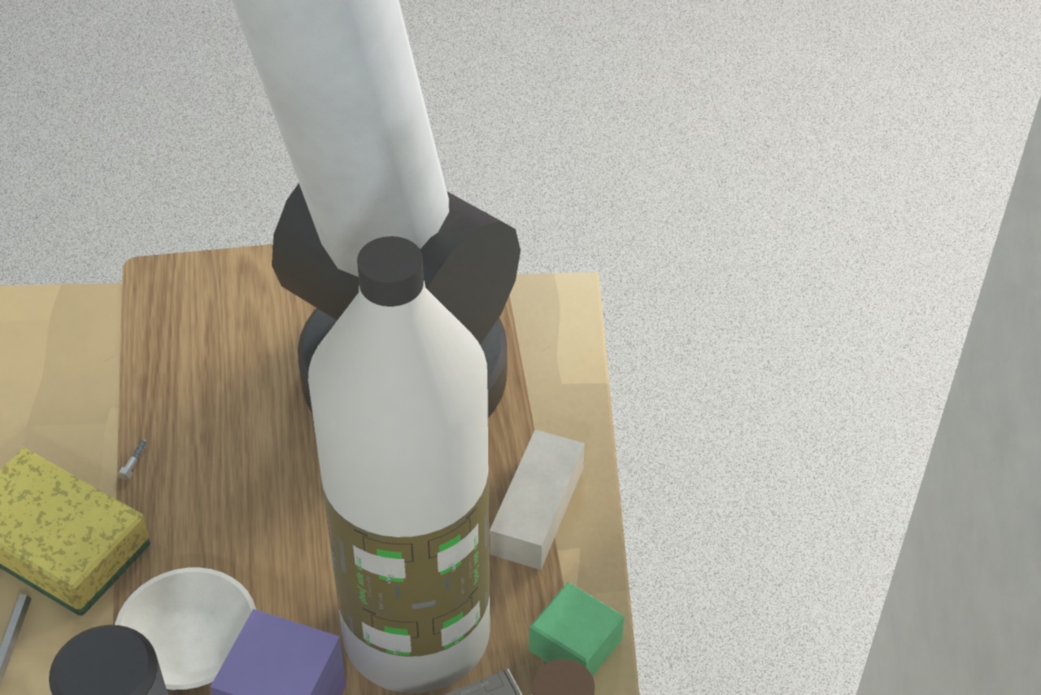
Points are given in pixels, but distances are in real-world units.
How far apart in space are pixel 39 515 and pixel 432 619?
266mm

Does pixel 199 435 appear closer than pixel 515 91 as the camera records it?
Yes

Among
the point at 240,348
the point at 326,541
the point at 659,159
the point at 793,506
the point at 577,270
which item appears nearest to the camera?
the point at 326,541

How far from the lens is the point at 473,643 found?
3.134 ft

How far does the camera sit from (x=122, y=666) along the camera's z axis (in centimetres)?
81.9

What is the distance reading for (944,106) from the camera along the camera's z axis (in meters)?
2.425

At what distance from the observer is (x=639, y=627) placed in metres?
1.828

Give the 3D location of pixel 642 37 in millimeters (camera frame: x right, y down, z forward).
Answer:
(185, -472, 2528)

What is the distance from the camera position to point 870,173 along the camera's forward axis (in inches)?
91.57

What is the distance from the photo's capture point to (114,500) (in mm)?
1014

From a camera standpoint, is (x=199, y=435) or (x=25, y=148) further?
(x=25, y=148)

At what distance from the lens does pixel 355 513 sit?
33.16 inches

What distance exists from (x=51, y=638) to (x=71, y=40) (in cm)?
170.1

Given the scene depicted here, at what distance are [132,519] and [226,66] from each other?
1571mm

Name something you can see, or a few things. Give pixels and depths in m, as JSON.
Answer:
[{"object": "bottle", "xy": [405, 476], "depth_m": 0.810}, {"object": "bolt", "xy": [132, 461], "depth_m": 1.066}]

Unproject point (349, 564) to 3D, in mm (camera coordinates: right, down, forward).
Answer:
(-91, 115, 885)

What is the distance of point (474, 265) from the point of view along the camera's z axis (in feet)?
3.290

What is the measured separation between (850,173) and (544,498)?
4.645 ft
